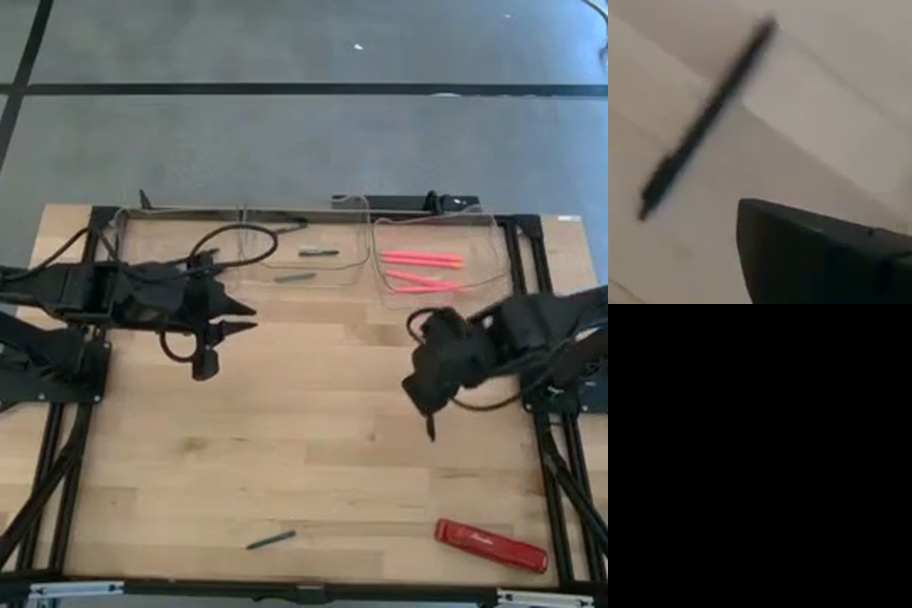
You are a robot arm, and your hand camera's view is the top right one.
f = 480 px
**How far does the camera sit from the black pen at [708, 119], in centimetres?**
30.0

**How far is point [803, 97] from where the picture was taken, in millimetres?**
306

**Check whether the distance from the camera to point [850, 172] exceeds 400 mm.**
no

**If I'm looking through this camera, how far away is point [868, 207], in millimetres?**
326

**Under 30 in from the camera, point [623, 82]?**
yes

